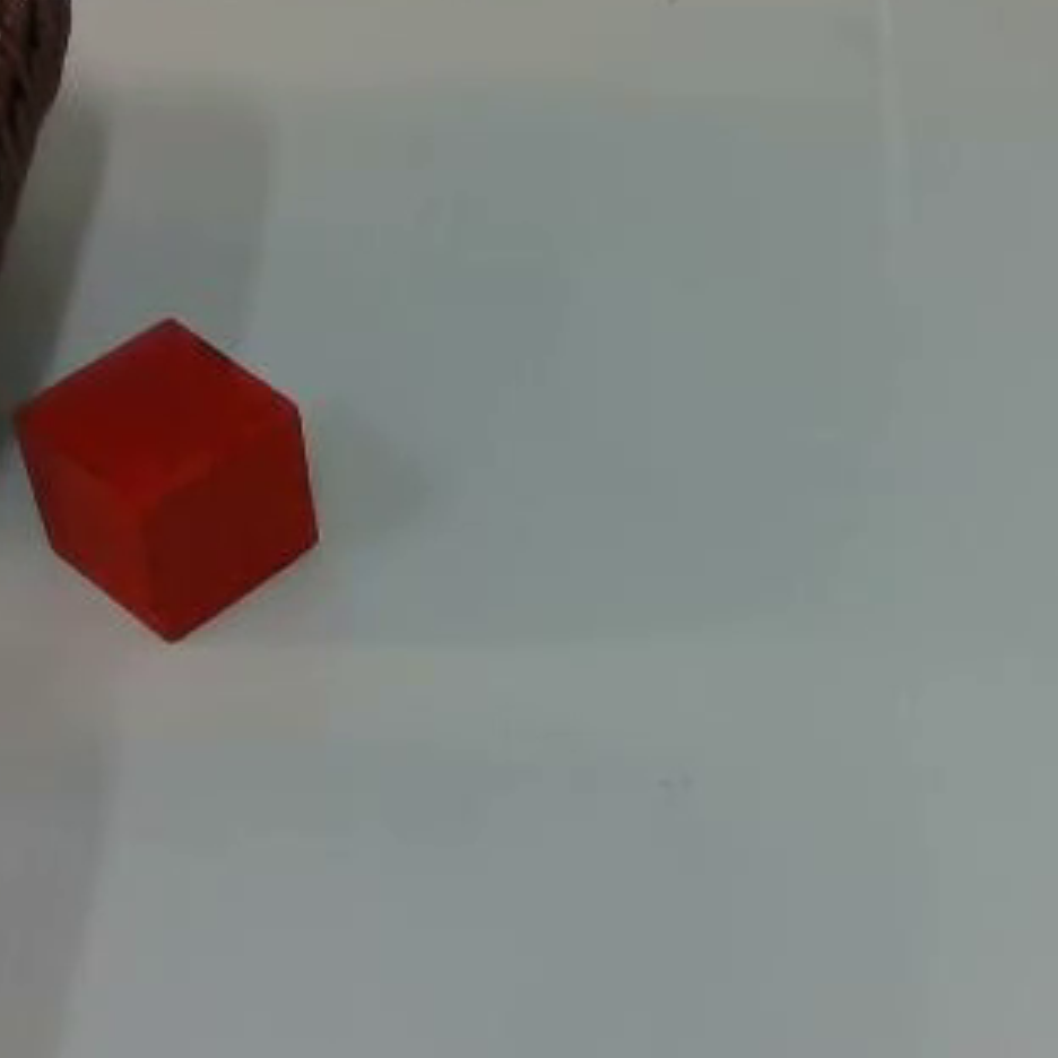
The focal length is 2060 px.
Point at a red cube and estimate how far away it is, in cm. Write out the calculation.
Location: (164, 456)
Edges: (97, 361), (249, 589)
Size in pixels = √((249 − 97)² + (589 − 361)²) = 274 px
Physical size ≈ 6.6 cm
Distance from the camera = focal length × physical size ÷ size in pixels = 2060 × 6.6 ÷ 274 = 49.6 cm
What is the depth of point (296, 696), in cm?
50.5
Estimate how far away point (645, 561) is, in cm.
53.4
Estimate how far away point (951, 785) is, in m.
0.488
